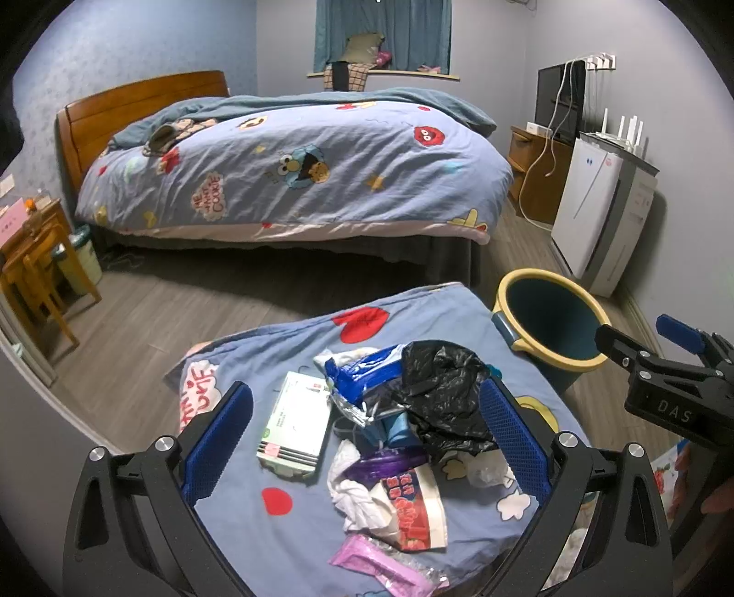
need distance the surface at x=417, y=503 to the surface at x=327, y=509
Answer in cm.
9.7 centimetres
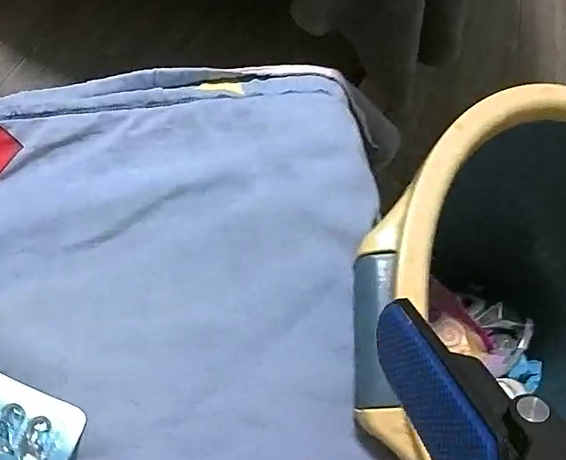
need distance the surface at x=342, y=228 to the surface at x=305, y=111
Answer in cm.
6.8 centimetres
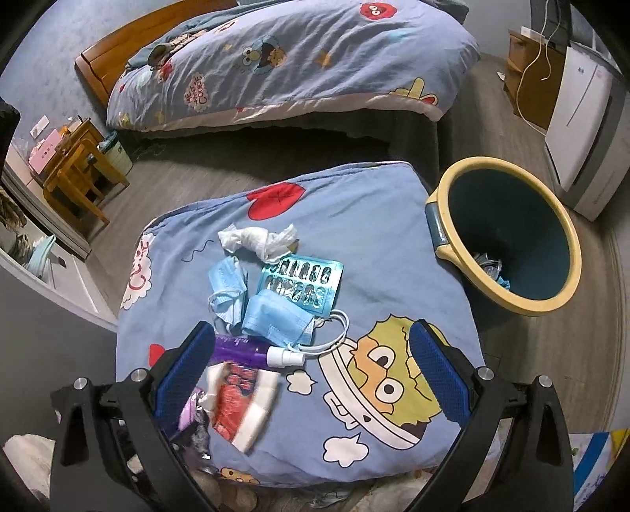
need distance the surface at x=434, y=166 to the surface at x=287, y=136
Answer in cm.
58.7 centimetres
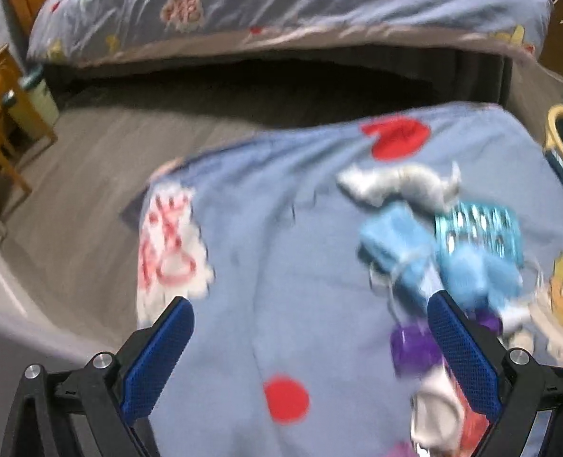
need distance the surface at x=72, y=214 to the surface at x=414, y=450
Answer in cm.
86.7 centimetres
